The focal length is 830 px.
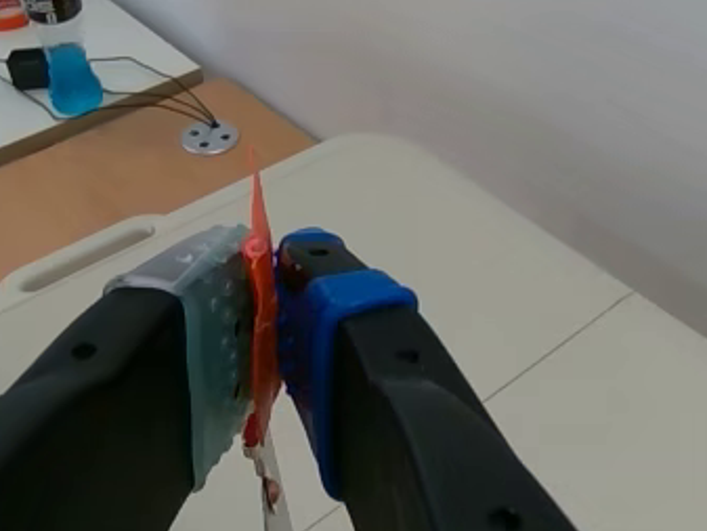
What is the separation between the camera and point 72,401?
0.265 ft

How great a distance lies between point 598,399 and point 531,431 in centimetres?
4.8

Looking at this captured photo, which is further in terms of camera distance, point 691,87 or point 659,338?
point 691,87

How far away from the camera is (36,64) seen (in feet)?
3.62

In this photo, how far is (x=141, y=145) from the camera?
1.05m

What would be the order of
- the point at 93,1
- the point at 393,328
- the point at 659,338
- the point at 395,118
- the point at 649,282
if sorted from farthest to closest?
the point at 93,1 → the point at 395,118 → the point at 649,282 → the point at 659,338 → the point at 393,328

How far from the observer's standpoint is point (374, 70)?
89.9 centimetres

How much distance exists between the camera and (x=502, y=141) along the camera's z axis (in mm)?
793

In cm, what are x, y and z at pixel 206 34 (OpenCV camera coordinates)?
(-21.0, -32.9, 116.2)

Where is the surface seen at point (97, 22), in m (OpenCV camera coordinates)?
(-0.400, -0.380, 1.266)

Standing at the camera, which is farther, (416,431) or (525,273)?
(525,273)

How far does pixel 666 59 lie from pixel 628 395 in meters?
0.27

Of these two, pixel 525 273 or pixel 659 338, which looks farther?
pixel 525 273

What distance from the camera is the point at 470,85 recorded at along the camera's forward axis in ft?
2.60

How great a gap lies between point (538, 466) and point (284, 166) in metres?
0.32

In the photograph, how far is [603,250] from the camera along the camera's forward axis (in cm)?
75.9

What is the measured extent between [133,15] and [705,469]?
114.9 cm

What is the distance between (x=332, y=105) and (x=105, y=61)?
394 mm

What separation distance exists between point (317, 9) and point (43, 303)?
52.0cm

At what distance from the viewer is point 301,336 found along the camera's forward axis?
0.11 m

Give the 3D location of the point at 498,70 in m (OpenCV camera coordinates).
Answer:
(0.133, -0.180, 0.755)

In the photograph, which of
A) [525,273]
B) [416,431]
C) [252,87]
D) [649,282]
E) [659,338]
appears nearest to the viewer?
[416,431]

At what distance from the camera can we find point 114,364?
8.8 cm
